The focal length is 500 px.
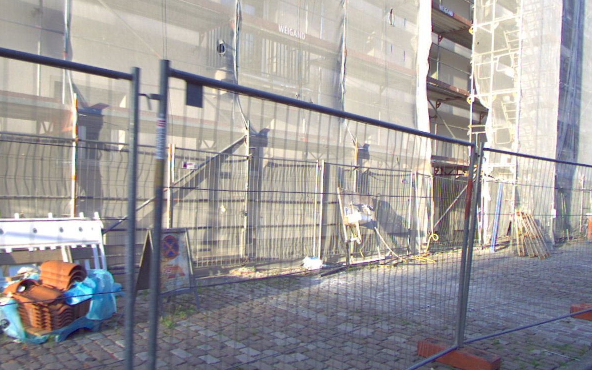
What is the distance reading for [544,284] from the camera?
30.8 ft

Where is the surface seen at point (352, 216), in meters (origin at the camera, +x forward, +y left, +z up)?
(10.02, -1.08, -0.61)

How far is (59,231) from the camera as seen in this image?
5.97 m

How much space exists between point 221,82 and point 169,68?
0.91ft

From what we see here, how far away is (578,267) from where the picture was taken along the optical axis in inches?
481

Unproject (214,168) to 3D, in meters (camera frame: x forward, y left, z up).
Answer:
(10.21, 1.71, 0.33)

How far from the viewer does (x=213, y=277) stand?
299 inches

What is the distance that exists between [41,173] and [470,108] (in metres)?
15.0

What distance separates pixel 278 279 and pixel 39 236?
11.8 feet

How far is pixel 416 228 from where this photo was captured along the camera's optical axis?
12.9 metres

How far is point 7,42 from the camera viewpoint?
5.59 feet

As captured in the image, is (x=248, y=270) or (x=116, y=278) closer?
(x=116, y=278)

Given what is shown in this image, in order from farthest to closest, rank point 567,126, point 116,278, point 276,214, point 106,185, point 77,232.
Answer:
1. point 567,126
2. point 276,214
3. point 106,185
4. point 116,278
5. point 77,232

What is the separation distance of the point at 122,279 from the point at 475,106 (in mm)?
14542

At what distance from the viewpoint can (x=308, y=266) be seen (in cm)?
903

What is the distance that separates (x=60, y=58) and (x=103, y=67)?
18 centimetres

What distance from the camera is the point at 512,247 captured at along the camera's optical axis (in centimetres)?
1546

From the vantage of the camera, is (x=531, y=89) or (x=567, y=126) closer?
(x=531, y=89)

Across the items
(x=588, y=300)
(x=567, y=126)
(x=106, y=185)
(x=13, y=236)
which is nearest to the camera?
(x=13, y=236)

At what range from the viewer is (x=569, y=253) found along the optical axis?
49.9 feet

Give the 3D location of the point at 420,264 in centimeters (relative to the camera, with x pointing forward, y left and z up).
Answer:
(1097, -260, -164)

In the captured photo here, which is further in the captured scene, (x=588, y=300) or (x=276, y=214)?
(x=276, y=214)

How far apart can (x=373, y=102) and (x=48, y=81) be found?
275 inches
